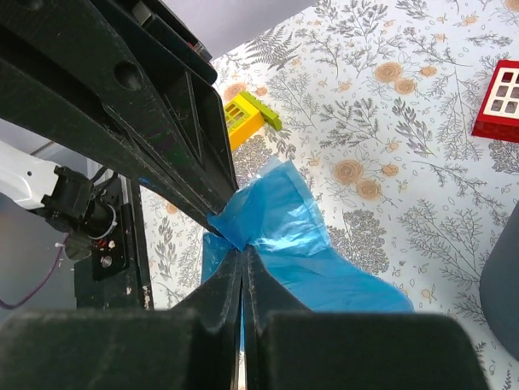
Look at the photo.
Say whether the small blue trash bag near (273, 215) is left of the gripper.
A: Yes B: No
B
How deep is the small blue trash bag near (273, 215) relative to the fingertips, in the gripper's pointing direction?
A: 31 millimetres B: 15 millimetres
B
